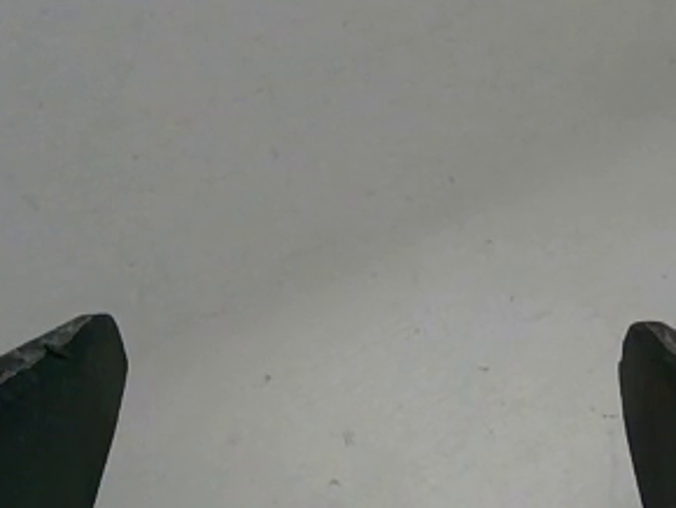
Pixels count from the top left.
### How far does pixel [411, 66] lie from the point of view of this shot?
A) 19 cm B) 48 cm C) 31 cm
B) 48 cm

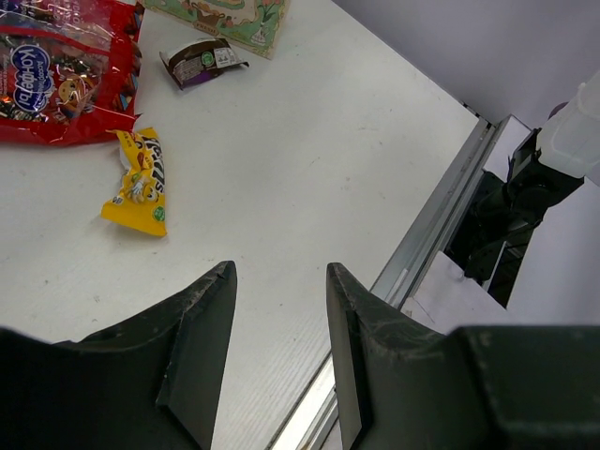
### How far does pixel [349, 15] lie from the point of view of this shot?
A) 69 cm B) 38 cm C) 21 cm D) 12 cm
A) 69 cm

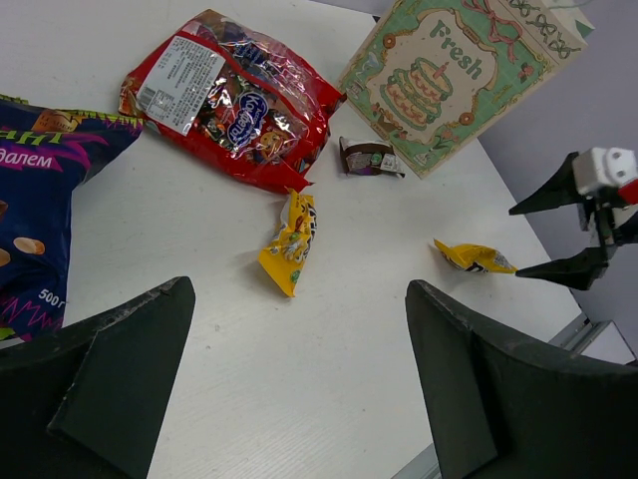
### How far does pixel [244, 202] lie from the point of view of this shot?
A) 44 cm B) 26 cm C) 77 cm
A) 44 cm

